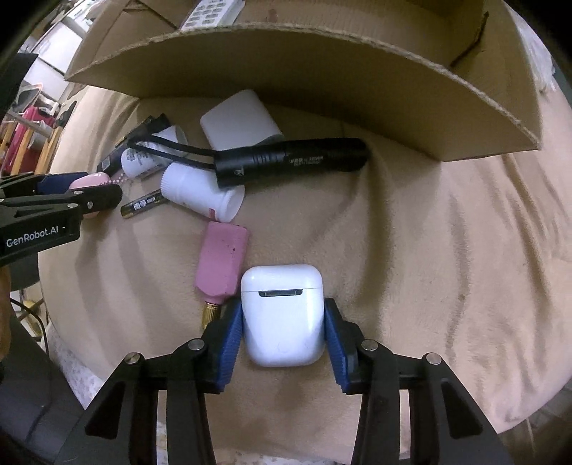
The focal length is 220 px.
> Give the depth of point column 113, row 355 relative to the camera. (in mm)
130 mm.
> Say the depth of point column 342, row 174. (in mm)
121 mm.
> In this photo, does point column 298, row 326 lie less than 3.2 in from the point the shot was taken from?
No.
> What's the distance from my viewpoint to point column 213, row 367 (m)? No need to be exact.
0.07 m.
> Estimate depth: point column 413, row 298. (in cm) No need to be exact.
11 cm.
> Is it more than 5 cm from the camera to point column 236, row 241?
Yes.
